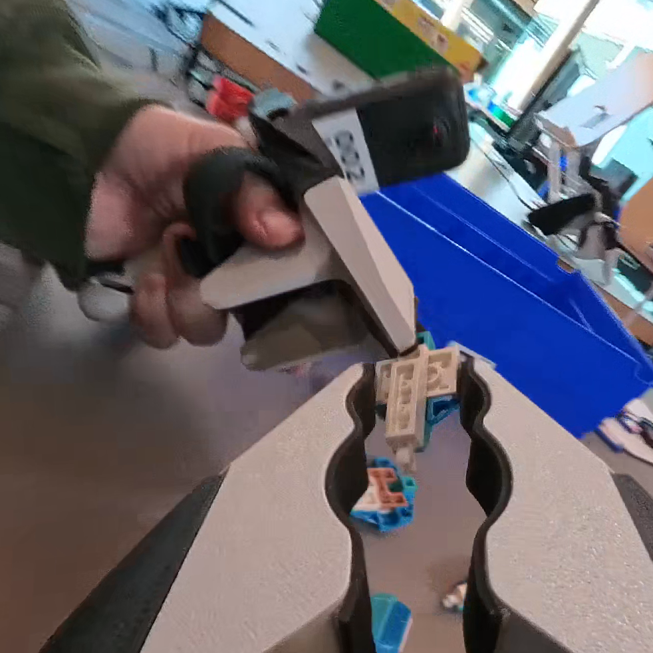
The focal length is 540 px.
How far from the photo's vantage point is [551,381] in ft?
1.26

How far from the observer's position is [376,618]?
0.632ft

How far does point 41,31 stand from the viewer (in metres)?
0.24

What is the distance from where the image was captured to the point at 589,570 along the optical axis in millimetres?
66

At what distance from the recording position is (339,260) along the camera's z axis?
170mm

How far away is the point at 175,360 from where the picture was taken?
28.6 cm

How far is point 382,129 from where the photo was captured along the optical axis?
26.9 centimetres
